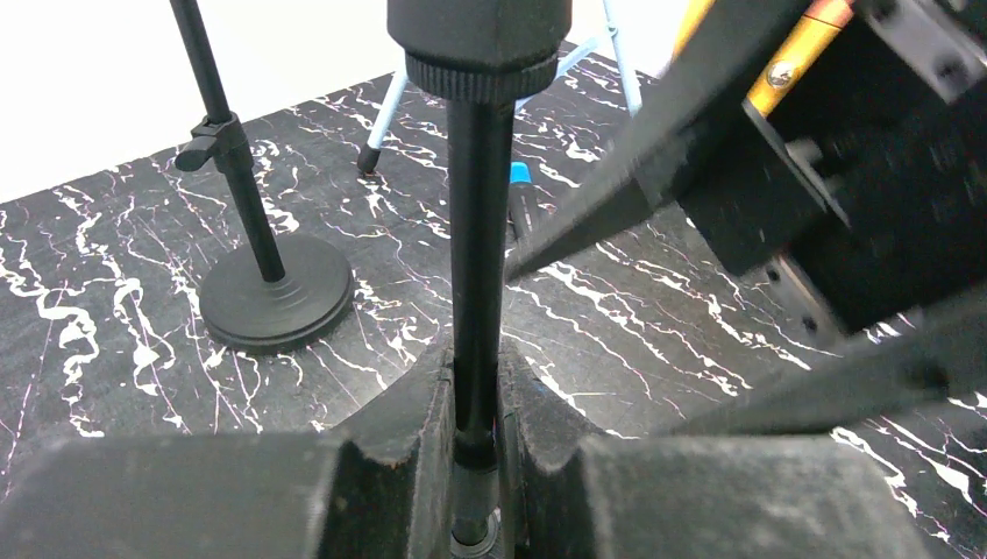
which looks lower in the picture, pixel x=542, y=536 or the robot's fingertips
In the picture, pixel x=542, y=536 appears lower than the robot's fingertips.
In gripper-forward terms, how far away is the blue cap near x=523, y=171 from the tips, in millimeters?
Close to 319 mm.
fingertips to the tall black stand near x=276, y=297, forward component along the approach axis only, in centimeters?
It's 14.2 cm.
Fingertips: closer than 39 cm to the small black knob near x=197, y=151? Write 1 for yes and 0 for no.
1
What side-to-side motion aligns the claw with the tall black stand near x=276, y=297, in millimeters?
Roughly 148 mm left.
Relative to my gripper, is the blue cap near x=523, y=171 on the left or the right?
I'm going with right.
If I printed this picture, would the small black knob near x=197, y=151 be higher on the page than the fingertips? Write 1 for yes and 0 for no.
1.
